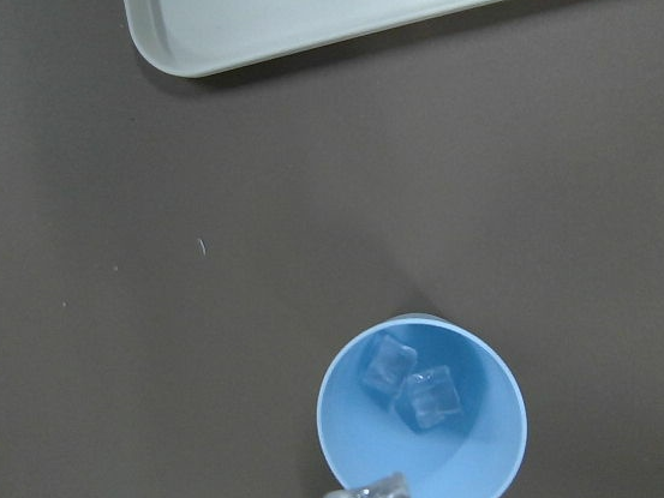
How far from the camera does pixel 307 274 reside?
29.7cm

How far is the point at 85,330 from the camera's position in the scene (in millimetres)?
318

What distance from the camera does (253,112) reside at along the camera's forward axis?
0.299 m

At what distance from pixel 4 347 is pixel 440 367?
25.1 cm

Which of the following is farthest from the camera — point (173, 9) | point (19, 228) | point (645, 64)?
point (19, 228)

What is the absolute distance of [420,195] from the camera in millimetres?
287

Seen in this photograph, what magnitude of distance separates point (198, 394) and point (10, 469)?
12.7cm

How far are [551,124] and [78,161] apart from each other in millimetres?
257

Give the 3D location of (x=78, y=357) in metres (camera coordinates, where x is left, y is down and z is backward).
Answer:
(0.145, 0.062, -0.319)

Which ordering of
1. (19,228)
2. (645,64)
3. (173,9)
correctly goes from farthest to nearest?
(19,228) > (173,9) > (645,64)

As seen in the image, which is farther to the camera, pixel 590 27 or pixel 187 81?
pixel 187 81

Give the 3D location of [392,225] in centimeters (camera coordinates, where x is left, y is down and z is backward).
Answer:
(-3.1, -1.3, -29.0)

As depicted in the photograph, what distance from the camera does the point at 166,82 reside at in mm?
306

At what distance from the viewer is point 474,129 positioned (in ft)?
0.924

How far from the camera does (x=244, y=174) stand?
30.1 centimetres

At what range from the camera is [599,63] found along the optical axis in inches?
10.70

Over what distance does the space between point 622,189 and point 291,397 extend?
200mm

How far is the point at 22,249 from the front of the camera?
32.2 centimetres

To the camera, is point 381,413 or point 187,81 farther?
point 187,81

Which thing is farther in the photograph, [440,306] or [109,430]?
[109,430]

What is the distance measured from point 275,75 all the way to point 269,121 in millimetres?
25

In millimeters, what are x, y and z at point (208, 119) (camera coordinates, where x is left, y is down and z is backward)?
(68, -71, -303)

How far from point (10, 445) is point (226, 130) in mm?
225
